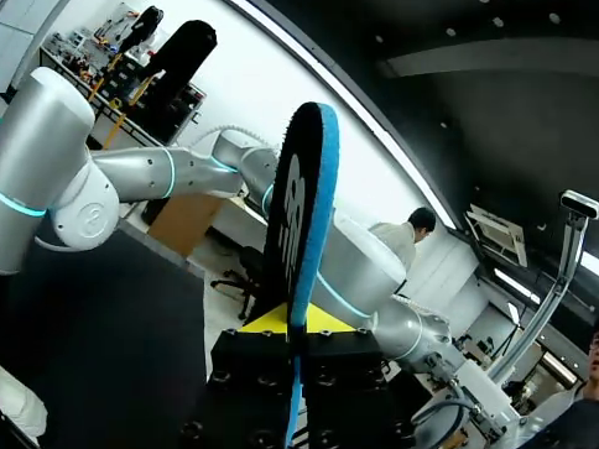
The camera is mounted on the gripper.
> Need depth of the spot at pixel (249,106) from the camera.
290 cm.
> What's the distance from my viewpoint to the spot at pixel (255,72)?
277 cm.
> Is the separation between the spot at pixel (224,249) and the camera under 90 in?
Nope.
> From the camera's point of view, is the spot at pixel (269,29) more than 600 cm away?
Nope.
